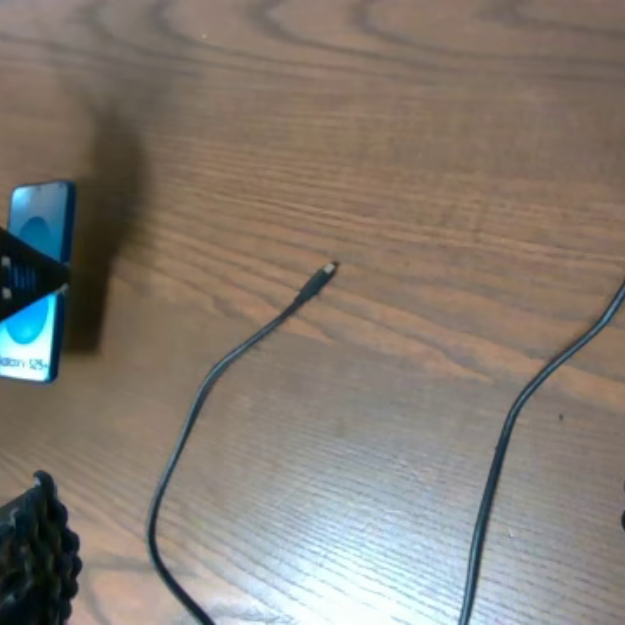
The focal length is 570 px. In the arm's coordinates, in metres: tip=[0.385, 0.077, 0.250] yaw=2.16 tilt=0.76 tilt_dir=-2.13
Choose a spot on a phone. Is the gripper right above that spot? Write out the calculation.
Phone: at (44, 202)
Going straight down, the gripper lands at: (492, 472)
Offset right in the image ≈ -0.315 m
Offset up in the image ≈ 0.197 m
Image right, in the arm's axes = (cos(yaw), sin(yaw)) = (cos(2.16), sin(2.16)) = (-0.556, 0.831)
Image up, in the arm's axes = (-sin(yaw), cos(yaw)) = (-0.831, -0.556)
Move = offset right * image right + offset up * image up = -0.315 * (-0.556, 0.831) + 0.197 * (-0.831, -0.556) = (0.011, -0.371) m
New position = tip + move = (0.385, 0.077) + (0.011, -0.371) = (0.396, -0.294) m
Distance to move = sqrt(0.011^2 + (-0.371)^2) = 0.371 m
Lined up (within 0.02 m)? 0.371 >= 0.02, so no
